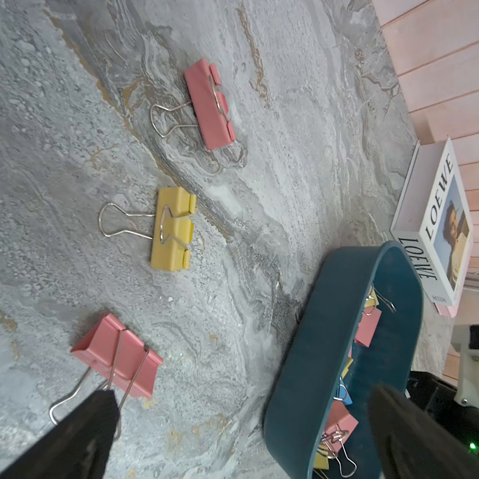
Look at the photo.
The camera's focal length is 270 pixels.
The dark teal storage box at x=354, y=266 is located 20 cm from the end effector's fingertips.
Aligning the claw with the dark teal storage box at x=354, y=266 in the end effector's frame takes 11 cm to the right and 4 cm down.
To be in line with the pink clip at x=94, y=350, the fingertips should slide 8 cm to the left.
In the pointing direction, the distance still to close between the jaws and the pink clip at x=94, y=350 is 4 cm.
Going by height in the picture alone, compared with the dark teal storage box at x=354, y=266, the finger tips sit lower.
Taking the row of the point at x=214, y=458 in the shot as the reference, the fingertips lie above it.
